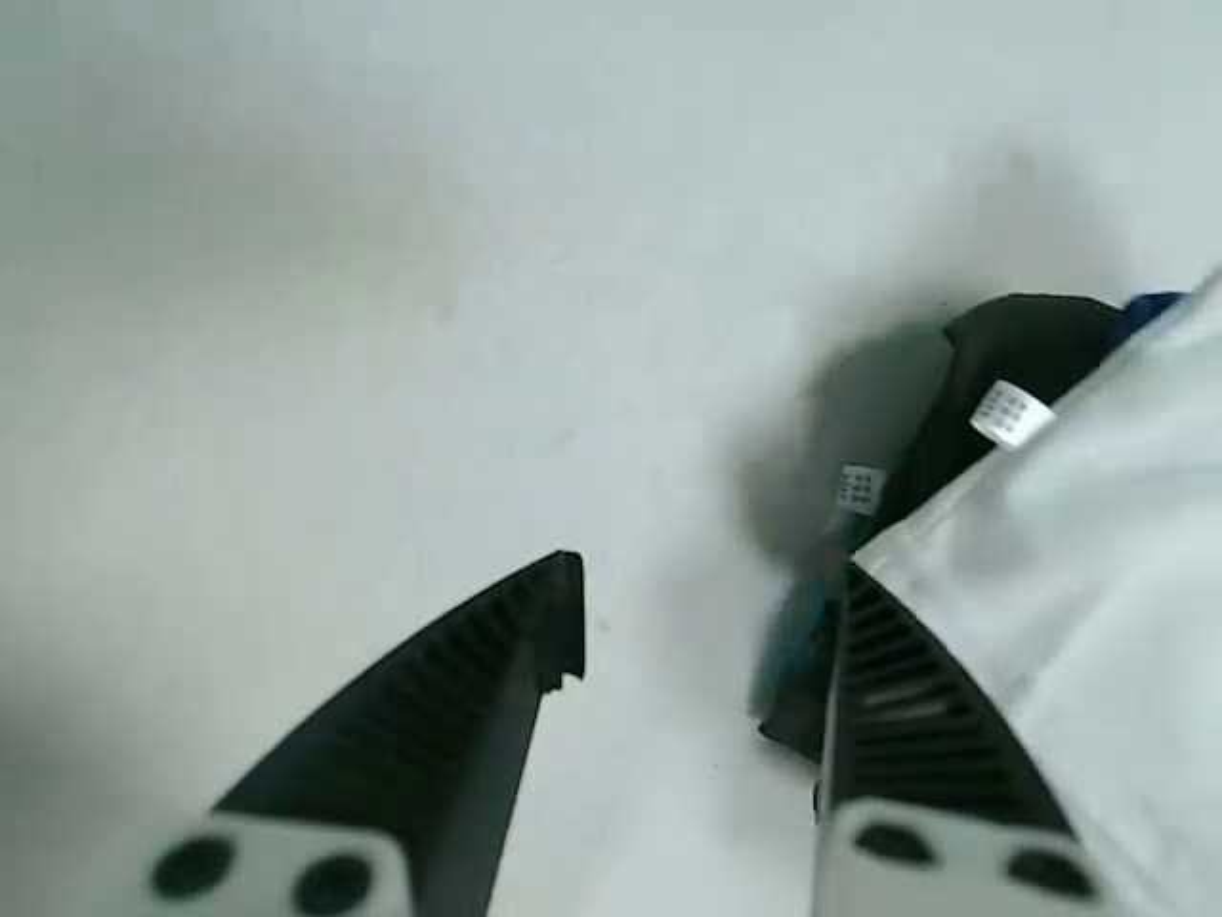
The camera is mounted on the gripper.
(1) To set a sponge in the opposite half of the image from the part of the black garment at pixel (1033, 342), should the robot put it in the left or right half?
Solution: Left.
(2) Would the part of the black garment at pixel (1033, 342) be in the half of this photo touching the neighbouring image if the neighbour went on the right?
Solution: Yes.
